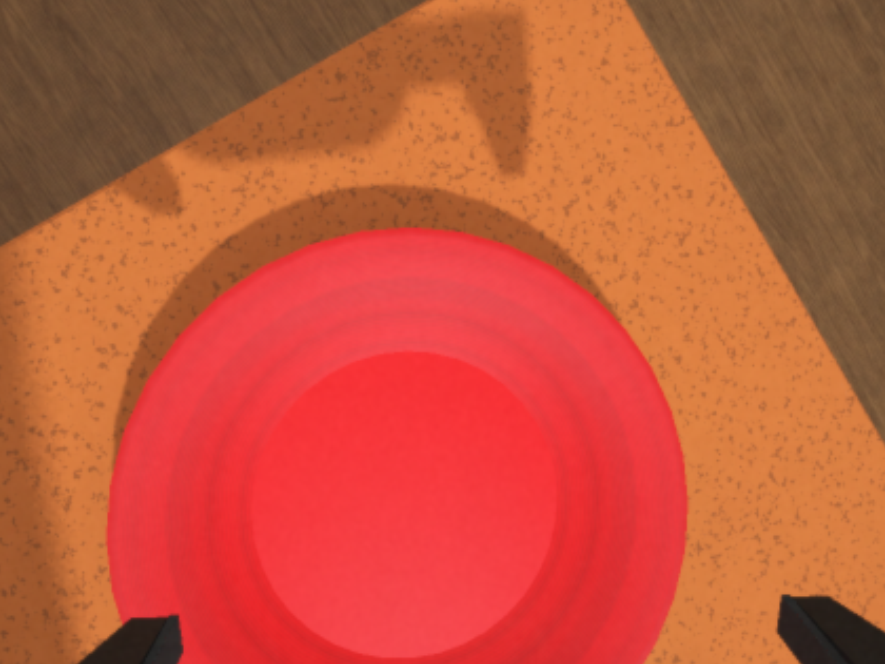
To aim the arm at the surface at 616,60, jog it 68 millimetres right and 119 millimetres up.
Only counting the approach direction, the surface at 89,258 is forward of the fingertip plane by 133 millimetres.
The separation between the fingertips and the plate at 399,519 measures 130 millimetres.
